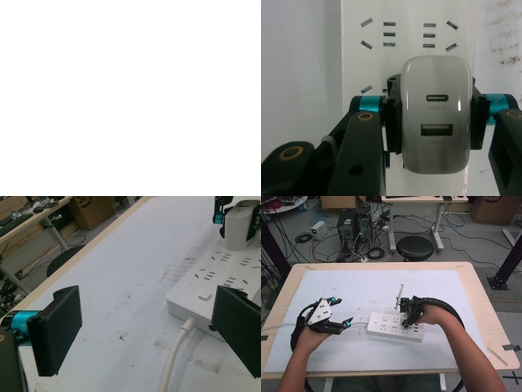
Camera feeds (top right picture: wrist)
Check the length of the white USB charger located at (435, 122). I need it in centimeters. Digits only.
5.0
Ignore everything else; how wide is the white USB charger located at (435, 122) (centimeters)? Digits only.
2.8
